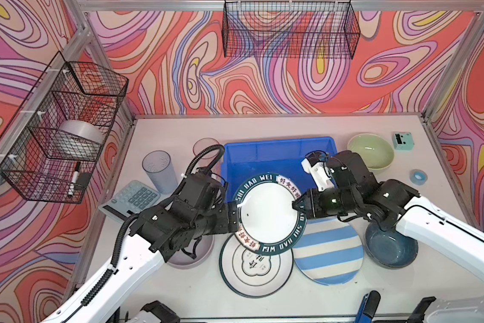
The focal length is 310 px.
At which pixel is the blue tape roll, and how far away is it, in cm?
(415, 181), 104.3 cm
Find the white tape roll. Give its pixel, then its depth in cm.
(84, 140), 71.6 cm
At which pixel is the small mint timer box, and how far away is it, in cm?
(404, 141), 113.5 cm
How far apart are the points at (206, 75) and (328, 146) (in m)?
0.509
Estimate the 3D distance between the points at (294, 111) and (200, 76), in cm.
39.7
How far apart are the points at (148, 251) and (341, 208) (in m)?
0.378
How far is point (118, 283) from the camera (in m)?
0.442
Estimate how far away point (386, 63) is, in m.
1.124
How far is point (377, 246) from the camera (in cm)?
89.2
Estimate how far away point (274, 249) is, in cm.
74.1
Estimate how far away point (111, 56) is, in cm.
106.5
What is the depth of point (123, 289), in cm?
45.0
